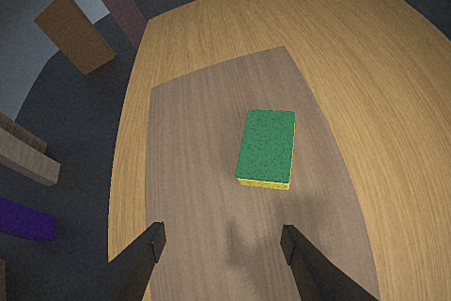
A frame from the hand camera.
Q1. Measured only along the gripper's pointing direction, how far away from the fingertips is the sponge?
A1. I'd say 15.4cm.

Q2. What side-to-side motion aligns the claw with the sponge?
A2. Maybe 5.4cm right.

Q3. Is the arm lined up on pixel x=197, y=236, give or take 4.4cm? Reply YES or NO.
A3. NO.

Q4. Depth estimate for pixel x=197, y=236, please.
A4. 27.7cm, roughly.

